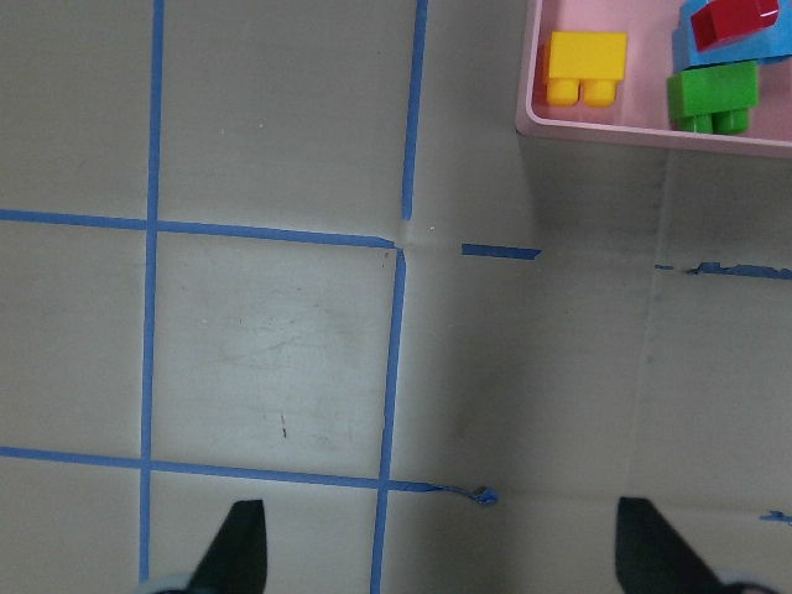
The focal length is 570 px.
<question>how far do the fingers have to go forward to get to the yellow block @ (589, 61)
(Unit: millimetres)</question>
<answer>354 millimetres.</answer>
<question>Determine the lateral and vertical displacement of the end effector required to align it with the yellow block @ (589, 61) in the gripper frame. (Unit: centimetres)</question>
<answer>14.6 centimetres right / 22.1 centimetres up.</answer>
